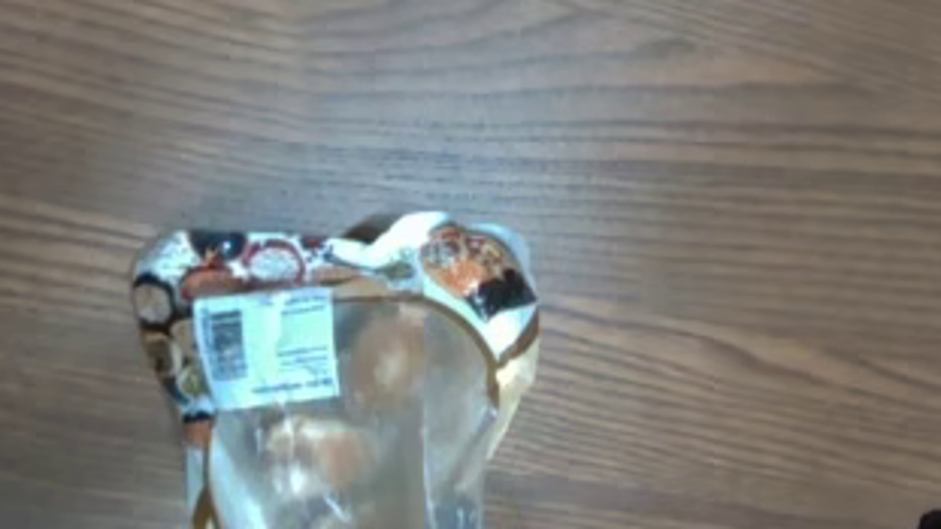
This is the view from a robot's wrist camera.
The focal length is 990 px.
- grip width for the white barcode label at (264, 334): 4.7 cm.
